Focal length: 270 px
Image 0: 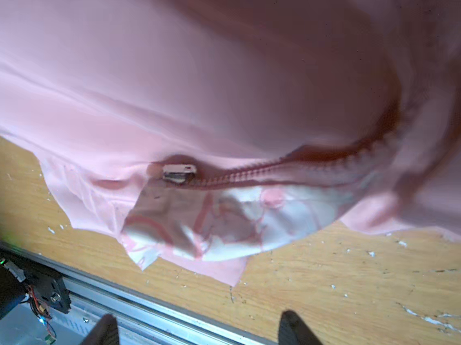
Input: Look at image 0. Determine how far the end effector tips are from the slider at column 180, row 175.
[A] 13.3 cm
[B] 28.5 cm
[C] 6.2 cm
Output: [C]
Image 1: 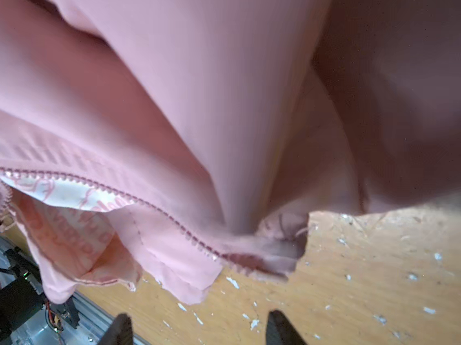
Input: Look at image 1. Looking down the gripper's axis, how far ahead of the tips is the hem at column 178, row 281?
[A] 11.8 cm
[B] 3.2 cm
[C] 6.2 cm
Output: [C]
